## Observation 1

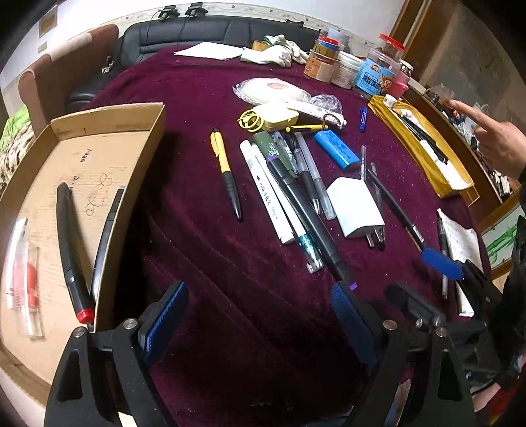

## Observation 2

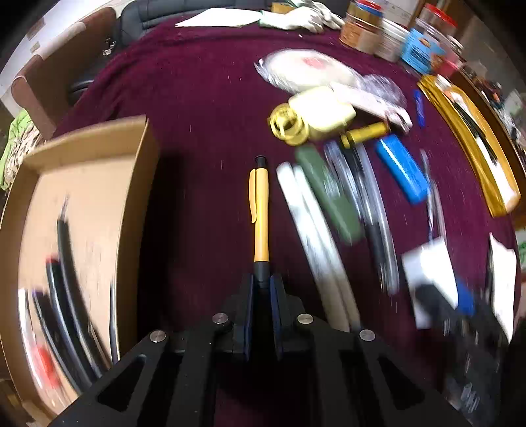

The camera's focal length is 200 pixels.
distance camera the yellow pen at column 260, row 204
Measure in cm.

13.5 cm

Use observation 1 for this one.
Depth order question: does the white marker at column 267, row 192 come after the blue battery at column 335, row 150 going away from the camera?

no

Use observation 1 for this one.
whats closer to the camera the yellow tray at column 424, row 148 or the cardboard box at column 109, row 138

the cardboard box

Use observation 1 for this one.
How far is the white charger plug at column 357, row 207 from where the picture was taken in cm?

17.6 cm

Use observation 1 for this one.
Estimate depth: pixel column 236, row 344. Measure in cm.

12.4 cm

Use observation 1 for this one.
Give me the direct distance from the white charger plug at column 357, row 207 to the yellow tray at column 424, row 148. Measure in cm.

32.2 cm

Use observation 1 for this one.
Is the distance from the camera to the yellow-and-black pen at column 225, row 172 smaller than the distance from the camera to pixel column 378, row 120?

yes

